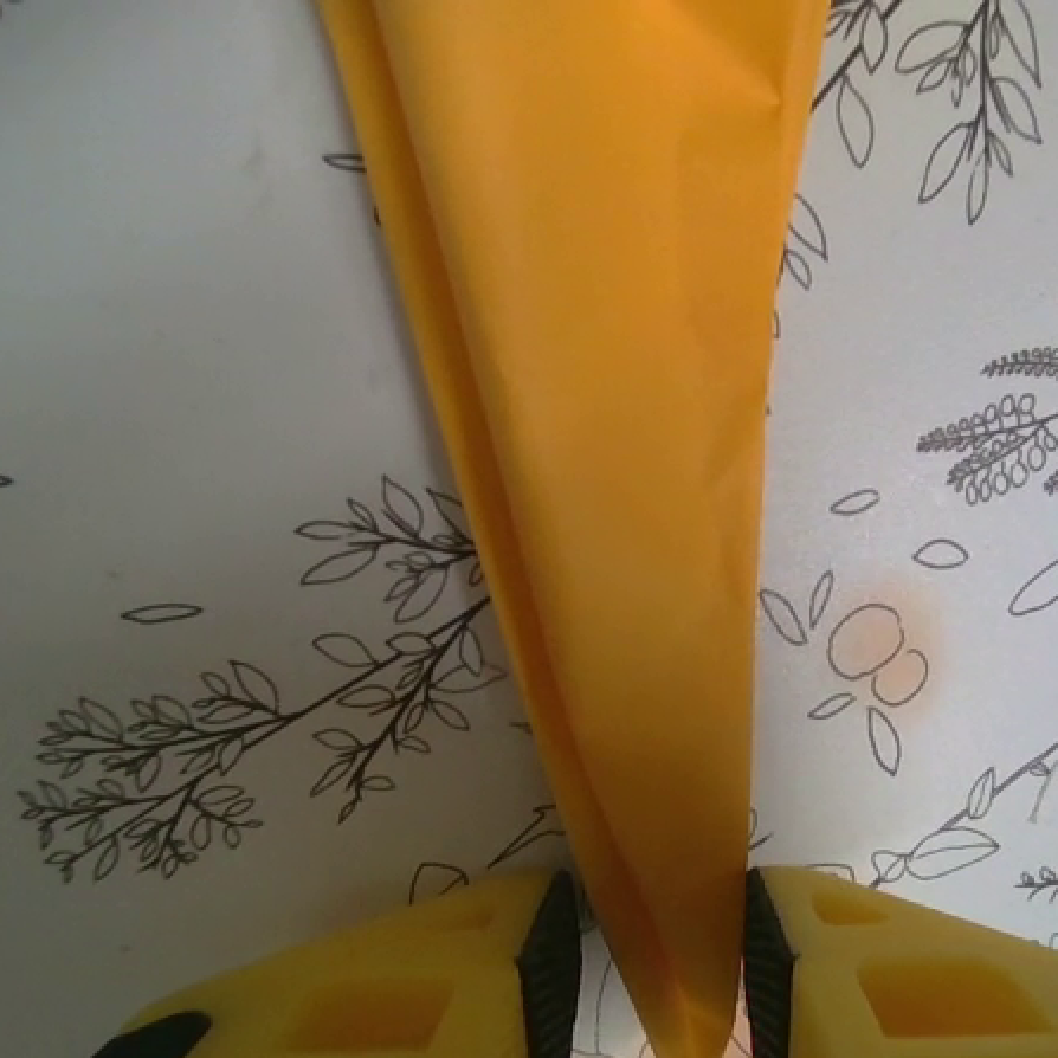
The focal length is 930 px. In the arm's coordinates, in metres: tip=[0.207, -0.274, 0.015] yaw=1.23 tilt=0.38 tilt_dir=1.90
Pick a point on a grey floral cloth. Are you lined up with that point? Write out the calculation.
Grey floral cloth: pixel (114, 356)
Going straight down, the gripper lands at: (657, 906)
Gap right in the image ≈ -0.043 m
Gap up in the image ≈ 0.056 m
Image right, in the arm's axes = (cos(yaw), sin(yaw)) = (cos(1.23), sin(1.23)) = (0.334, 0.942)
Image up, in the arm's axes = (-sin(yaw), cos(yaw)) = (-0.942, 0.334)
Move = gap right × image right + gap up × image up = -0.043 × (0.334, 0.942) + 0.056 × (-0.942, 0.334) = (-0.067, -0.022) m
Target = tip + move = (0.207, -0.274) + (-0.067, -0.022) = (0.140, -0.296) m
Distance to move = √((-0.067)² + (-0.022)²) = 0.071 m
Lined up (within 0.02 m)? 0.071 ≥ 0.02, so no
